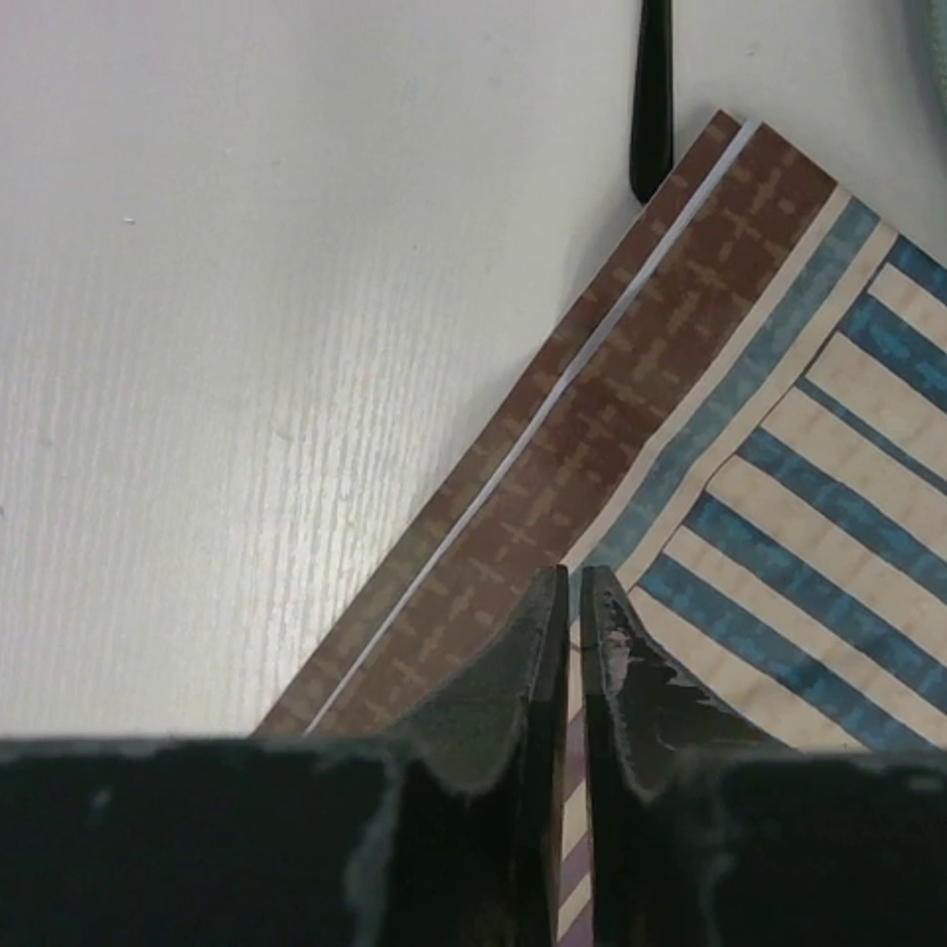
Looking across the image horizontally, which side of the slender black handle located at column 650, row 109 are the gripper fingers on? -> Left
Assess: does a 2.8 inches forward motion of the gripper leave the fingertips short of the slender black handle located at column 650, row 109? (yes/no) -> Yes
